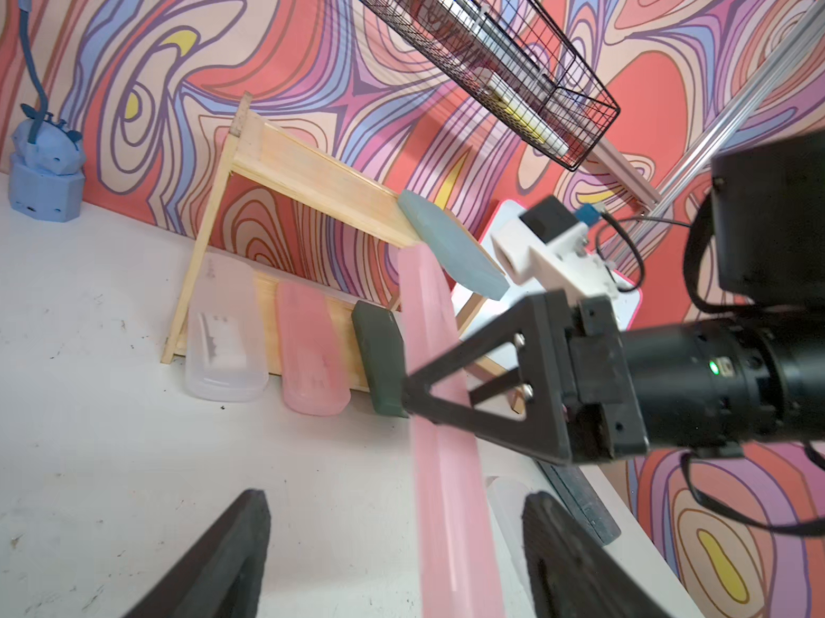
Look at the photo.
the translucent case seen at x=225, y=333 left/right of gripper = Left
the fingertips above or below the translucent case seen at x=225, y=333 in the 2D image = Below
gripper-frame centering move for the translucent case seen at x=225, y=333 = Left 18.6 centimetres; down 10.2 centimetres
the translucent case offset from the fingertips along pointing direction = 26.5 centimetres
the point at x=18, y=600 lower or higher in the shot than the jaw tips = Lower
